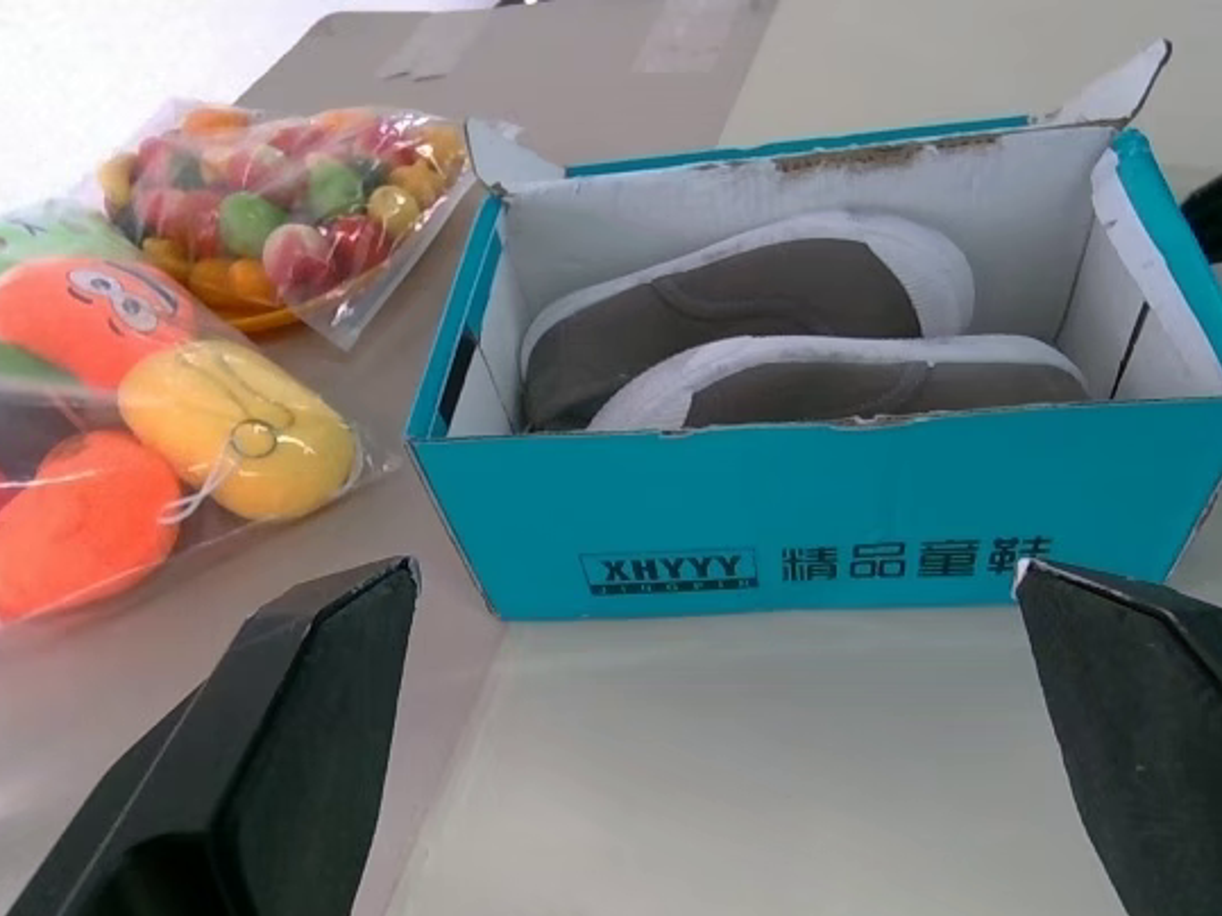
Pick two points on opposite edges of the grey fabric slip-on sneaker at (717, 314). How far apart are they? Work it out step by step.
Actual span ~ 15.1 cm
Edges: (521, 364), (961, 254)
Span in pixels = sqrt((961 - 521)**2 + (364 - 254)**2) = 454 px
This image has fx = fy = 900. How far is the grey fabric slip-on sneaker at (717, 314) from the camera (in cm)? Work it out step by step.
Distance from the camera = focal length * actual span / span in pixels = 900 * 15.1 / 454 = 29.9 cm
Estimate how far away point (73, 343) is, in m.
0.333
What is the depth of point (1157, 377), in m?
0.249
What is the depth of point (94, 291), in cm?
34.8
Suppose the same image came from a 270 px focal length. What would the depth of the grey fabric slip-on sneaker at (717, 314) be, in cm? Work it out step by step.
Distance from the camera = focal length * actual span / span in pixels = 270 * 15.1 / 454 = 9.0 cm
